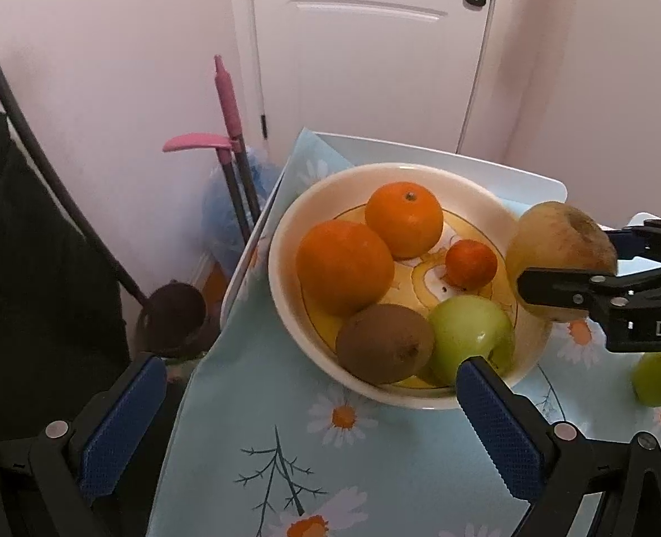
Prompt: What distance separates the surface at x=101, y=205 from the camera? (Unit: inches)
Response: 23.1 in.

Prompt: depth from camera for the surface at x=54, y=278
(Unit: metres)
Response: 0.304 m.

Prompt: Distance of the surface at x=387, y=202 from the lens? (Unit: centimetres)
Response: 23.0 cm.

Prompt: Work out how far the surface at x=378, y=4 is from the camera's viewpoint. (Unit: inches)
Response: 31.9 in.

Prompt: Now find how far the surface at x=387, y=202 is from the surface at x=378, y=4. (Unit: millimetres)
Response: 960 mm.

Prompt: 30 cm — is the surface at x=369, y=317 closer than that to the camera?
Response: Yes.

